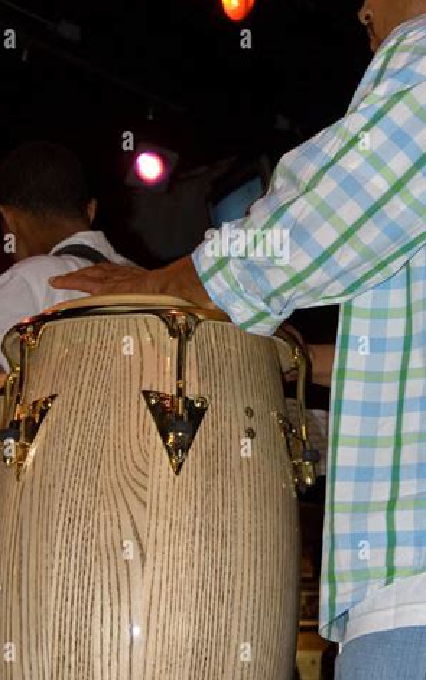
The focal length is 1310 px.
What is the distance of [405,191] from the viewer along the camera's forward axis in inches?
52.3

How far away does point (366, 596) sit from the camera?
1.32m

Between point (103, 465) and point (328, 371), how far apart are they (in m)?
0.51

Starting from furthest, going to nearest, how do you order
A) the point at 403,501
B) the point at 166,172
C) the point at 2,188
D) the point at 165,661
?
1. the point at 166,172
2. the point at 2,188
3. the point at 165,661
4. the point at 403,501

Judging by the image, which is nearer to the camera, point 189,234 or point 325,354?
point 325,354

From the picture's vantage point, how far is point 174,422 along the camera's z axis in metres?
1.64

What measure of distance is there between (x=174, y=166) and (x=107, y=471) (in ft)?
13.1

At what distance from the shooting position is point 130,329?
169 centimetres

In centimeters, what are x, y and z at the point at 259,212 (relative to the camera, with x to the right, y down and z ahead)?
(5, -14, 139)

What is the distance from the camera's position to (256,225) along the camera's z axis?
1382 millimetres

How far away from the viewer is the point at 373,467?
1352 mm

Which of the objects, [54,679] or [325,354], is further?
[325,354]

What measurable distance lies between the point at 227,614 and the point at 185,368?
0.31m

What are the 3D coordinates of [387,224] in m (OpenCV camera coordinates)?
(0.18, -0.12, 1.33)

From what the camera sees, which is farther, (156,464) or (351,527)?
(156,464)

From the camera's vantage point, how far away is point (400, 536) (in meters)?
1.31

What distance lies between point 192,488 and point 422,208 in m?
0.50

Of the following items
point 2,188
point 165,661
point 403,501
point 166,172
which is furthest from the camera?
point 166,172

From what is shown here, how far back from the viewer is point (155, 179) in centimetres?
552

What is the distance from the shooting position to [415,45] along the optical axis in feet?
4.45

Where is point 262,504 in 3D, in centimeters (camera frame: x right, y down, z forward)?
(6, 21, 168)

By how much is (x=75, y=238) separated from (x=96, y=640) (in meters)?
1.50

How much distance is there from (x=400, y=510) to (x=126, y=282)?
589 millimetres
